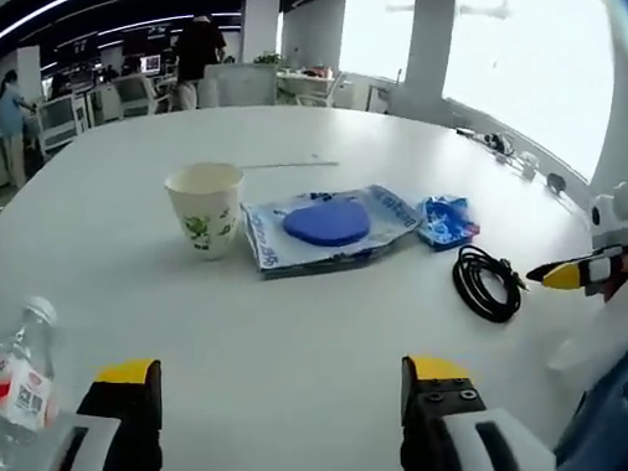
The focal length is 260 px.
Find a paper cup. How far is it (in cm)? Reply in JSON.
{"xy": [205, 207], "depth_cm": 21.6}
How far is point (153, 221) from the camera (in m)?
0.308
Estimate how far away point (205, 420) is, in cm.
14.3
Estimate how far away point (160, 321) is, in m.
0.201
